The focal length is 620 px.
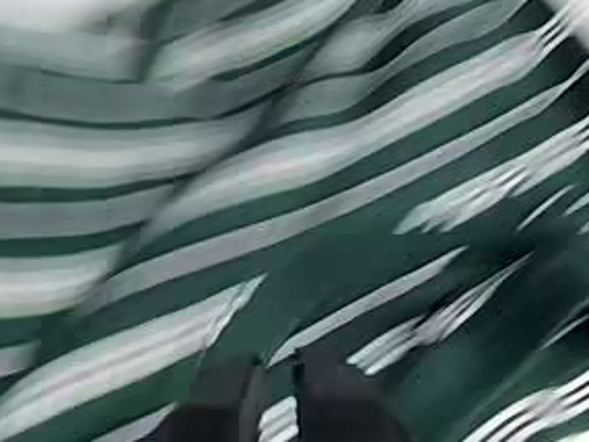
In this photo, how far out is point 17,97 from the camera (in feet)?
0.770

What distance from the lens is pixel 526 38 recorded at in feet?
0.936

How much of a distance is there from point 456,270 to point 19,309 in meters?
0.145

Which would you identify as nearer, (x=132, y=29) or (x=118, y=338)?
(x=118, y=338)

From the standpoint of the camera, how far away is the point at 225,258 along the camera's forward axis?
208 millimetres

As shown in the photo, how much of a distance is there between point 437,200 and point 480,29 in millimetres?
94

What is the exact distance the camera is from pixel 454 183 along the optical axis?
24.1cm

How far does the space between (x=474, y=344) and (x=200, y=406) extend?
14.7 centimetres

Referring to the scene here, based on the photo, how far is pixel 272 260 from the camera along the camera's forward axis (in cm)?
21.3

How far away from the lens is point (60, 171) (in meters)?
0.222

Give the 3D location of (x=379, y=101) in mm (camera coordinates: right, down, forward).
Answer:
(34, -47, 258)

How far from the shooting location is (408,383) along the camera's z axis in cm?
19.5

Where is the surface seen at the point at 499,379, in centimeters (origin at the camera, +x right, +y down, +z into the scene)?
(6.7, 5.2, 19.8)

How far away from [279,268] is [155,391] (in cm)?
5.9

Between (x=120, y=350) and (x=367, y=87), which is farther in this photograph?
(x=367, y=87)

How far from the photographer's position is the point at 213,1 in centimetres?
28.3
